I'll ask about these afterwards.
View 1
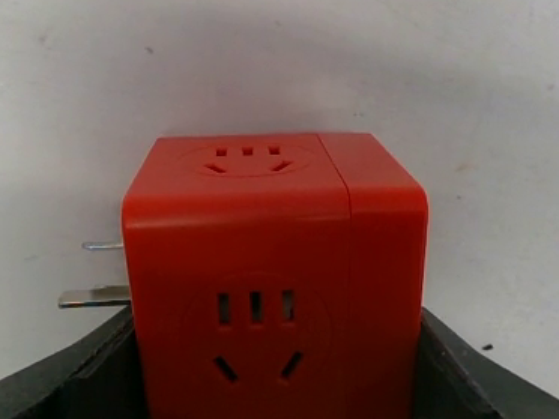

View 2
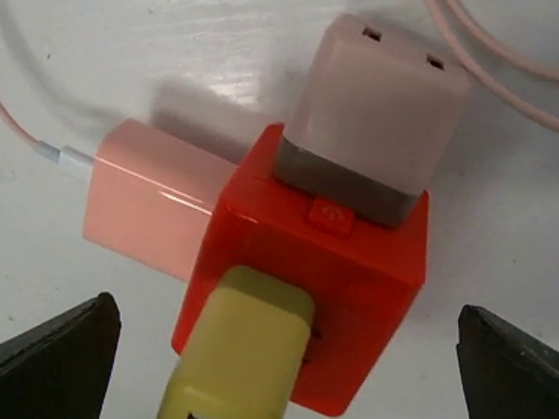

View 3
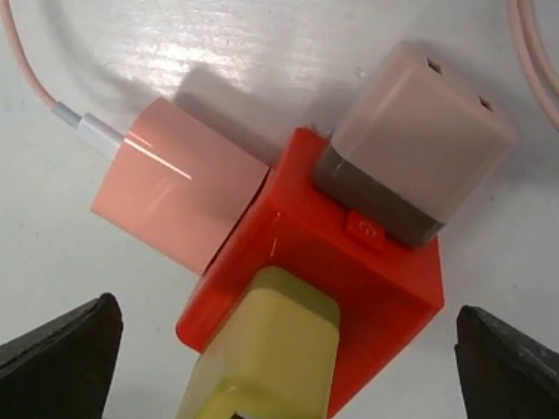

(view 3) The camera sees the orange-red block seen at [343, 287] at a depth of 15.8 centimeters.
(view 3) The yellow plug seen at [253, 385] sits 12.4 centimeters from the camera.
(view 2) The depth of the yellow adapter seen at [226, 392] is 12.2 centimeters.
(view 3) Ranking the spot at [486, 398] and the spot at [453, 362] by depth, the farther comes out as the spot at [453, 362].
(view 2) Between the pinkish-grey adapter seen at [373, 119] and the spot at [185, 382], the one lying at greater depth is the pinkish-grey adapter seen at [373, 119].
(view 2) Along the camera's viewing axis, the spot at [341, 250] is 15.1 centimeters out.
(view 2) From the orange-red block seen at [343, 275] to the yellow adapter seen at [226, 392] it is 4.6 centimeters.
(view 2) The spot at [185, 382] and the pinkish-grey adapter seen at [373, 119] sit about 7.9 centimeters from each other.
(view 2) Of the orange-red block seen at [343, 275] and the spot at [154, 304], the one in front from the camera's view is the orange-red block seen at [343, 275].
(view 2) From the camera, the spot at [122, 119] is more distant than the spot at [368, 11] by 3.7 centimeters.
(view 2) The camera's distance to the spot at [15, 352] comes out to 10.6 centimeters.
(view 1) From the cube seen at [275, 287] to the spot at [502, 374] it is 4.3 centimeters.
